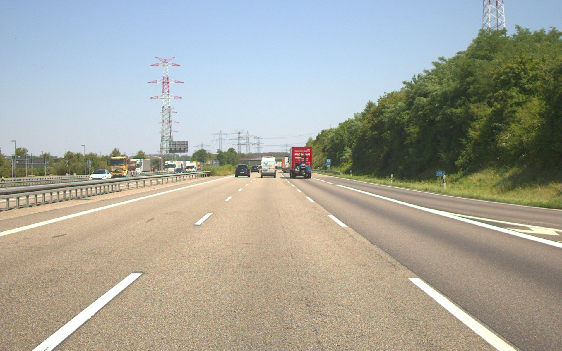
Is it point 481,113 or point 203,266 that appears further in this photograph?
point 481,113

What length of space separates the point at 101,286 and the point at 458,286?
15.0ft

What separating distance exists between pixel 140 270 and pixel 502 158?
5634cm

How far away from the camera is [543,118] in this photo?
60706 millimetres

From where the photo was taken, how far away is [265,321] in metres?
10.0

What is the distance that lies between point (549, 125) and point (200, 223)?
3372 cm

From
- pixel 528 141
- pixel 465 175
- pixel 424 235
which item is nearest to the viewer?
pixel 424 235

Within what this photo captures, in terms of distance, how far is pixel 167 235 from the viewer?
70.5 ft

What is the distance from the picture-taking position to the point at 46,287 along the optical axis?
40.9 ft

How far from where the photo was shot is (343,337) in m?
9.05

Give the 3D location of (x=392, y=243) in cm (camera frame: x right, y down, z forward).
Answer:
(232, 145, 2043)

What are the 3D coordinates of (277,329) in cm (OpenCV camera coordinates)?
(-1, 147, 939)

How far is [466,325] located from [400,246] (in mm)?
9590

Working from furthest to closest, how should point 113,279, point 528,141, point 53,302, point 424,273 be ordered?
point 528,141, point 424,273, point 113,279, point 53,302

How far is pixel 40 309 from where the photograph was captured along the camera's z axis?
10575 millimetres

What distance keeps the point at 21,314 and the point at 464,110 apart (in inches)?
2824

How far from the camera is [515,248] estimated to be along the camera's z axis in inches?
762

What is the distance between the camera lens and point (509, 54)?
3033 inches

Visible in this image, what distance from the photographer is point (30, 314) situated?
33.6 ft

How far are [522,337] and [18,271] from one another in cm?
781

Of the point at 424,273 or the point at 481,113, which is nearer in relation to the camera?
the point at 424,273

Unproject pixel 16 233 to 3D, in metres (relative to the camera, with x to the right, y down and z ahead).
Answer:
(-5.73, 1.33, 21.92)

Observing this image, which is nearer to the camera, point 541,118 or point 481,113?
point 541,118
